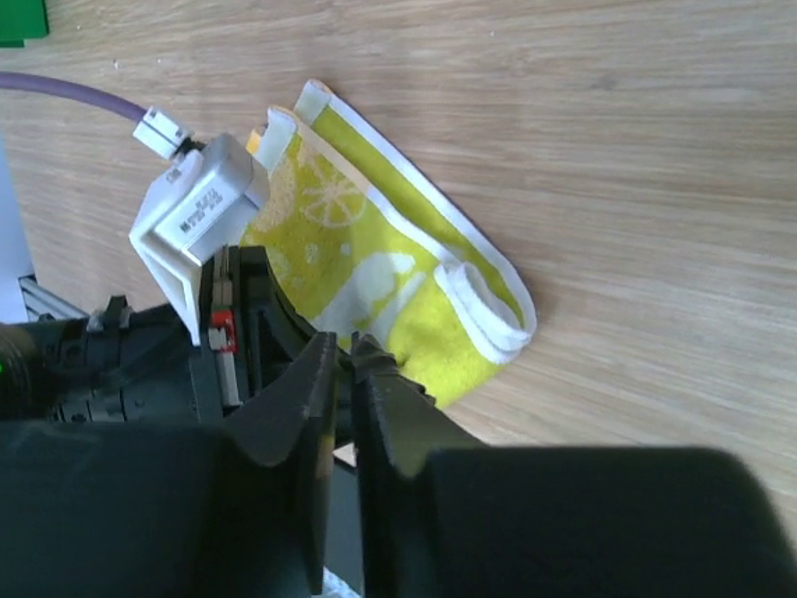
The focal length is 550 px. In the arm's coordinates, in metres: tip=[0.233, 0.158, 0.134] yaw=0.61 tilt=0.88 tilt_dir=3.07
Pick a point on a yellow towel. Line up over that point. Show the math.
Yellow towel: at (374, 254)
Where the gripper would land: (541, 240)
Gap right in the image ≈ -0.085 m
Gap up in the image ≈ -0.024 m
Image right, in the arm's axes = (cos(yaw), sin(yaw)) = (cos(0.61), sin(0.61)) = (0.820, 0.573)
Image up, in the arm's axes = (-sin(yaw), cos(yaw)) = (-0.573, 0.820)
Move = gap right × image right + gap up × image up = -0.085 × (0.820, 0.573) + (-0.024) × (-0.573, 0.820) = (-0.056, -0.068) m
Target = tip + move = (0.233, 0.158) + (-0.056, -0.068) = (0.177, 0.090) m
Distance to move = √((-0.056)² + (-0.068)²) = 0.088 m
Lined up to begin with (within 0.02 m)? 0.088 ≥ 0.02, so no
